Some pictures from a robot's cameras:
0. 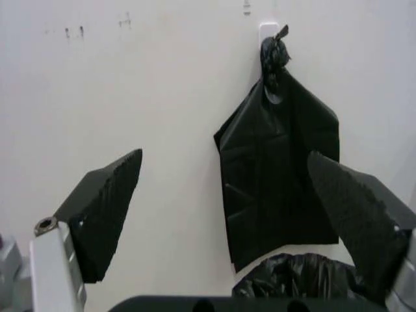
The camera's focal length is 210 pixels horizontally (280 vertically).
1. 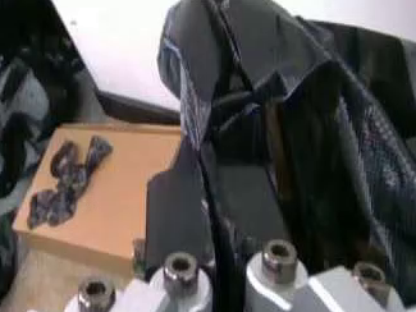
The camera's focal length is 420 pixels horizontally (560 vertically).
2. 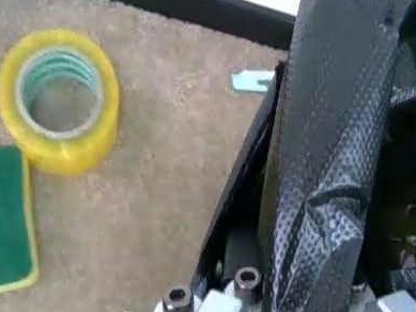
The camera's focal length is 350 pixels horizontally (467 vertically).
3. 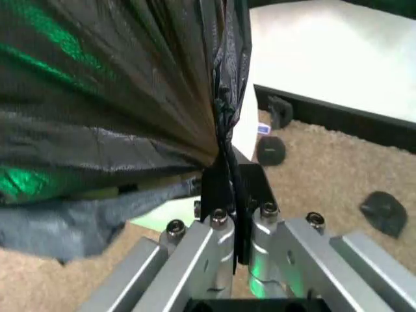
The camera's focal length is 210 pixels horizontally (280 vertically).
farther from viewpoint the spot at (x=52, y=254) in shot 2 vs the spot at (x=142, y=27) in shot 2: spot at (x=142, y=27) in shot 2
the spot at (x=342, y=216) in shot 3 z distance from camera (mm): 365
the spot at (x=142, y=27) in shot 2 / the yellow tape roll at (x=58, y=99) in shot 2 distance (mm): 135
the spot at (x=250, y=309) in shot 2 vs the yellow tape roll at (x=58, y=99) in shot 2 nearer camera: spot at (x=250, y=309) in shot 2
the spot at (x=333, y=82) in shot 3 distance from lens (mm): 403
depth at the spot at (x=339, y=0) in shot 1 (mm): 431
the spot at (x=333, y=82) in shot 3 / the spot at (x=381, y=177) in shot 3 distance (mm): 158
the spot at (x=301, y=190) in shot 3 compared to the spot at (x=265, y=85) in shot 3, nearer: spot at (x=301, y=190) in shot 3
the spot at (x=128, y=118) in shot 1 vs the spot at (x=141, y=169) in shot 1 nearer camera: spot at (x=141, y=169) in shot 1
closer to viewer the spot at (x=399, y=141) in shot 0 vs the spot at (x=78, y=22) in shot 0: spot at (x=78, y=22) in shot 0
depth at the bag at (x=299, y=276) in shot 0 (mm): 426
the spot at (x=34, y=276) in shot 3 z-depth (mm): 431
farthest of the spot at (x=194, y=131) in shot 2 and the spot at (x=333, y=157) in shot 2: spot at (x=194, y=131) in shot 2
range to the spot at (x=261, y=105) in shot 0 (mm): 506
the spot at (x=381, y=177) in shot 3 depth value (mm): 383
